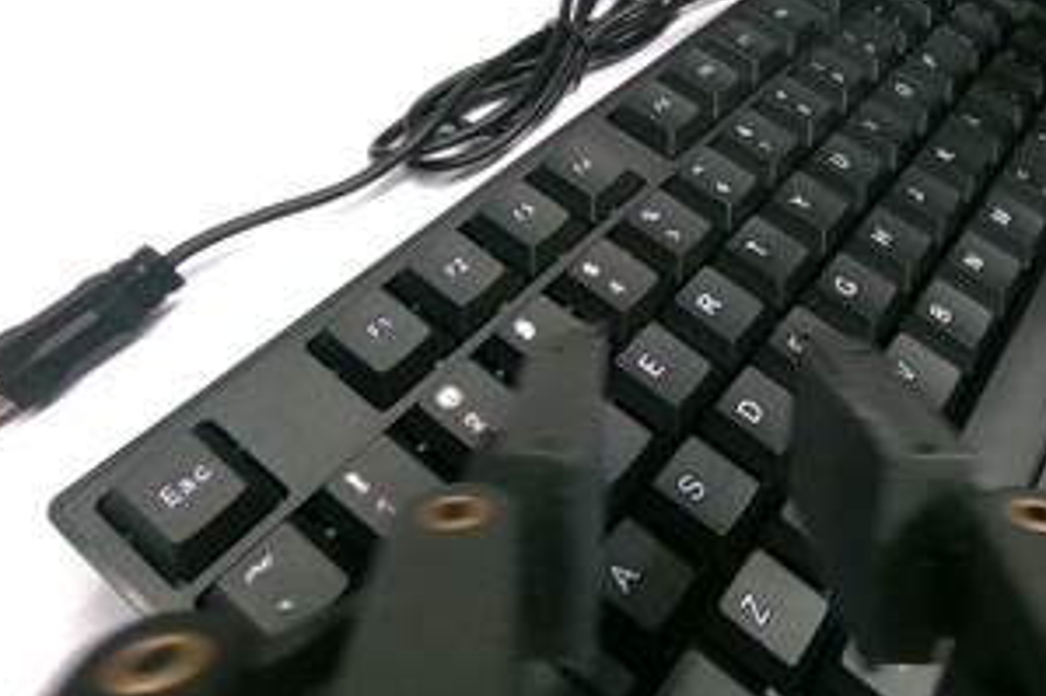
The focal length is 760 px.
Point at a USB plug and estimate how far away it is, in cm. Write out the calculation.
Pixel: (64, 341)
Edges: (28, 320), (69, 381)
Span in the image = √((69 - 28)² + (381 - 320)²) = 73 px
Real span ≈ 1.3 cm
Depth = focal length × real span / span in the image = 760 × 1.3 / 73 = 13.5 cm
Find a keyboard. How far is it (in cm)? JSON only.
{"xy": [886, 166], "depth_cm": 18.2}
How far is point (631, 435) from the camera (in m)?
0.128
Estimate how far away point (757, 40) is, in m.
0.198
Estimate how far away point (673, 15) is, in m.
0.233
